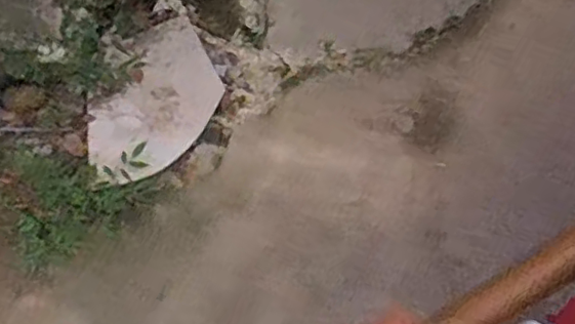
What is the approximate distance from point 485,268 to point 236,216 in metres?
0.583

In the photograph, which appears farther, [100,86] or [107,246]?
[100,86]

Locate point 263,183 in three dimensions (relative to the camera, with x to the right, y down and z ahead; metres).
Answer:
(-0.056, 0.050, 1.438)

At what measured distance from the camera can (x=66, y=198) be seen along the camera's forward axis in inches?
53.98

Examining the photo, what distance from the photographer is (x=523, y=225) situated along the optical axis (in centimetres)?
144.5

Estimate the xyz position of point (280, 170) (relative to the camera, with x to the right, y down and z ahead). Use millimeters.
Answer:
(-18, 21, 1455)

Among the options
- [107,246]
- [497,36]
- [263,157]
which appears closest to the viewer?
[107,246]

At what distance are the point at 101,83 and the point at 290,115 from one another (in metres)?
0.475

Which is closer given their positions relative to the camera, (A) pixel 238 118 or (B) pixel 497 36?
(A) pixel 238 118

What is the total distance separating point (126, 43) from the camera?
5.023 feet

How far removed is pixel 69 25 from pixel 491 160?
3.499 ft

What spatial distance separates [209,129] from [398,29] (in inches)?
22.40

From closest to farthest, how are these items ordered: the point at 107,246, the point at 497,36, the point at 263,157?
1. the point at 107,246
2. the point at 263,157
3. the point at 497,36

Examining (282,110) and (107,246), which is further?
(282,110)

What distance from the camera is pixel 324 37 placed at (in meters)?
1.575

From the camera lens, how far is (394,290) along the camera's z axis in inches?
53.83

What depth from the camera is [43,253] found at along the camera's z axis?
4.312 feet

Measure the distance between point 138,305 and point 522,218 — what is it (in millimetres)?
897

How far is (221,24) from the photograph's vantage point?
1.566 m

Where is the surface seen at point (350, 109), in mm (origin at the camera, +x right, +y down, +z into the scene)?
(157, -133, 1550)

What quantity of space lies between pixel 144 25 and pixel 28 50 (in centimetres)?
29.9

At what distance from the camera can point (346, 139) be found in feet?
4.958

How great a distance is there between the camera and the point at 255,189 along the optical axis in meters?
1.430
